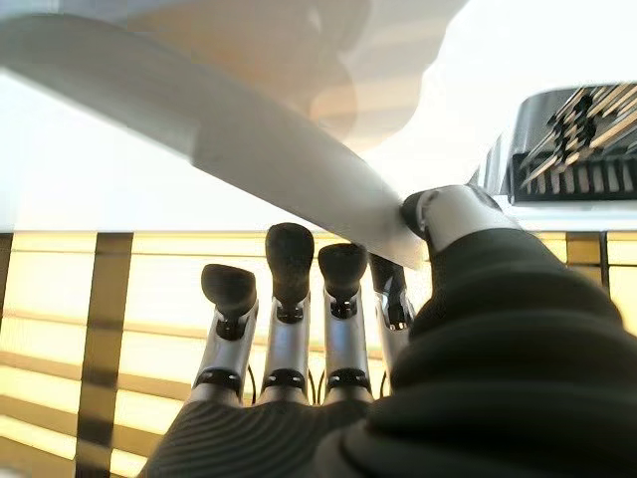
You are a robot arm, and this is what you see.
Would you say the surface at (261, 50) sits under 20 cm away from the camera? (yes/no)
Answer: yes
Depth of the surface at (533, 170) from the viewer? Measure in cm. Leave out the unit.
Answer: 44.0
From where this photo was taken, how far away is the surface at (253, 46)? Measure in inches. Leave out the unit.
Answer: 6.1
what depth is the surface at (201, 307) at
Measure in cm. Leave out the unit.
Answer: 76.7
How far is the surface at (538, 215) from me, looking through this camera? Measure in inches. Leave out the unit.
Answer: 19.5
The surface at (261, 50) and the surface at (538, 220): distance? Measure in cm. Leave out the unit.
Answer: 55.4
